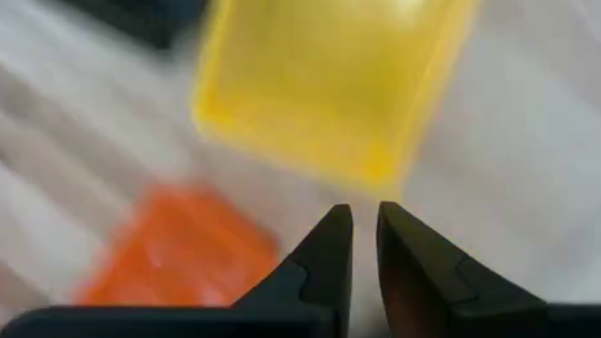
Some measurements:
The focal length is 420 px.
As for the spot at column 584, row 128 and the spot at column 452, row 314, the farther away is the spot at column 584, row 128.
The spot at column 345, row 123 has a depth from the camera of 23 cm.
As for the spot at column 194, row 137 and the spot at column 165, row 7, the farther away is the spot at column 194, row 137.
As the crow flies, the spot at column 194, row 137 to the spot at column 584, row 128 is 27 cm.
